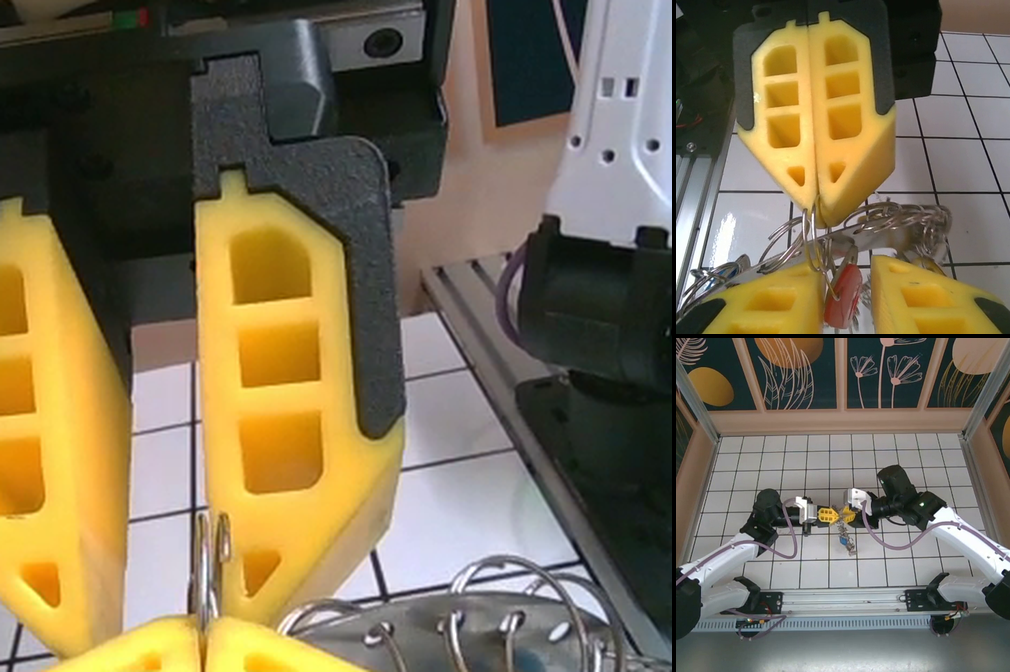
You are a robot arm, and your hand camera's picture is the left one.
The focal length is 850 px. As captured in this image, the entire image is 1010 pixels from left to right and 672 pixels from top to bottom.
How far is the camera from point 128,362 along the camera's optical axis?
159 millimetres

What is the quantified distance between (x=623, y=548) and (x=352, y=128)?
13.77 inches

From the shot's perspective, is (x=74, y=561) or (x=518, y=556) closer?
(x=74, y=561)

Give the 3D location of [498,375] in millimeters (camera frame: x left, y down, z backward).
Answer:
(-108, 27, -608)

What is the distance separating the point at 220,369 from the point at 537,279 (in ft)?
1.105

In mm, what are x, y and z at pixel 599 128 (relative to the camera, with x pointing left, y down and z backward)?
(-114, -92, -401)

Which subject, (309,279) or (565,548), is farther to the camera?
(565,548)

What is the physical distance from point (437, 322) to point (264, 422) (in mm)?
584

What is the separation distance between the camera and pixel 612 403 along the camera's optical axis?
1.463 ft

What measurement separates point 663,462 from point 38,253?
40.6 cm

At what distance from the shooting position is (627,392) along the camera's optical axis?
44.5cm

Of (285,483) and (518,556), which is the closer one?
(285,483)

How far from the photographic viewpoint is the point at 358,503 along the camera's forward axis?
10.8cm

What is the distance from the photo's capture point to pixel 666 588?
41.5 centimetres

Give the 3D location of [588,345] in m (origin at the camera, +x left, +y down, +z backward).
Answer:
(-0.115, 0.005, -0.418)

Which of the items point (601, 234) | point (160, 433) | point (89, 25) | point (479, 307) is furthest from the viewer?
point (479, 307)

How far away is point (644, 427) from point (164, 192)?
1.170ft

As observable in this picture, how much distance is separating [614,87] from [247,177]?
31.9cm

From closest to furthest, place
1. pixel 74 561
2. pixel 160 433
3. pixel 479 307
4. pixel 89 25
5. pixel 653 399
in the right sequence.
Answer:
1. pixel 74 561
2. pixel 89 25
3. pixel 653 399
4. pixel 160 433
5. pixel 479 307

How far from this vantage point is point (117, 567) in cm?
12.2

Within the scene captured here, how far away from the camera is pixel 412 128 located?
0.489 ft

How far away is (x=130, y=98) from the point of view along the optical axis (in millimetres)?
125

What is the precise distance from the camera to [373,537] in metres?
0.122
